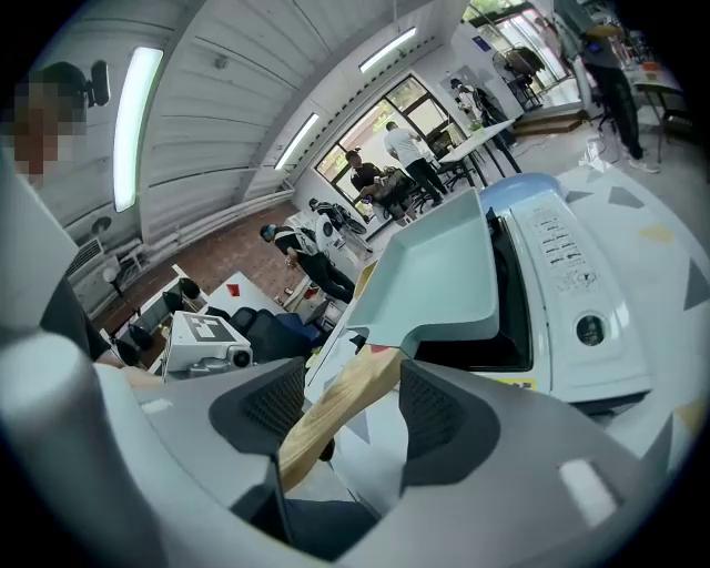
[request] in the picture how much farther away the spot at (x=362, y=138) is than the handle at (x=340, y=405)
Answer in centimetres.
[reply] Approximately 320 centimetres.
[request] in the picture how much farther away the spot at (x=488, y=178) is than the spot at (x=312, y=415)
Answer in centimetres.
[reply] Approximately 180 centimetres.
[request] in the picture how much farther away the spot at (x=403, y=297) is than the spot at (x=314, y=409)
Answer in centimetres.
[reply] Approximately 11 centimetres.
